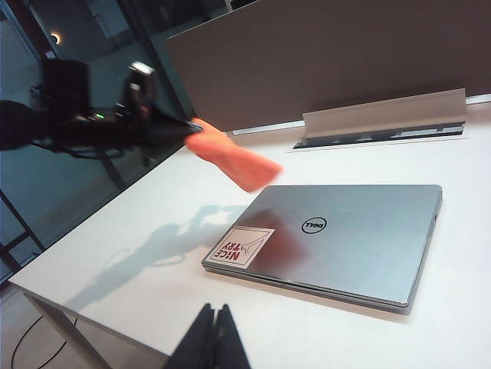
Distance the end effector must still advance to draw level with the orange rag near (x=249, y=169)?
Approx. 16.0 inches.
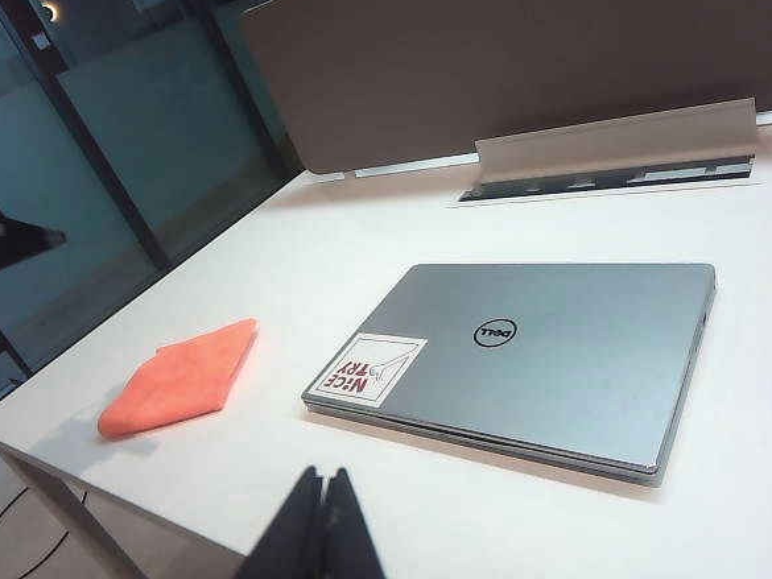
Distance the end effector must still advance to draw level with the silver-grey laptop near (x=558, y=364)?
Approx. 12.1 inches.
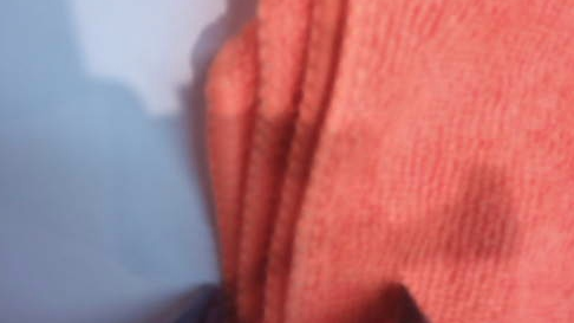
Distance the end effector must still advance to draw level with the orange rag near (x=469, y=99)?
Approx. 0.8 inches.
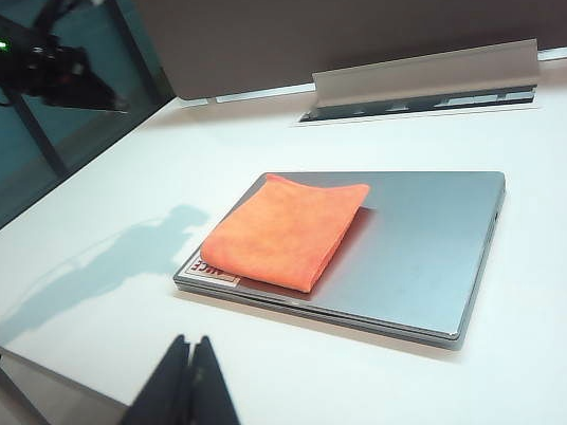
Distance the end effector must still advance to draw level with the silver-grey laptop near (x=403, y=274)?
Approx. 10.7 inches.
